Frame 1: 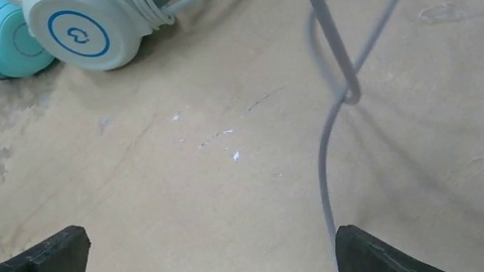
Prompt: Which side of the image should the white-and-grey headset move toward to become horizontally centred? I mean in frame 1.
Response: right

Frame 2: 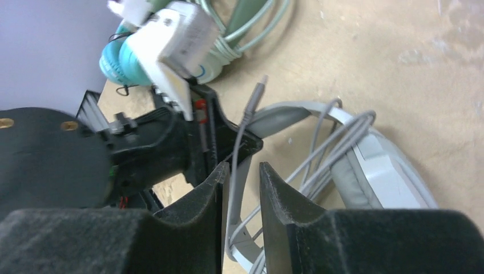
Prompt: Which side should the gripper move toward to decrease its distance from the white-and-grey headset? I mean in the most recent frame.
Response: right

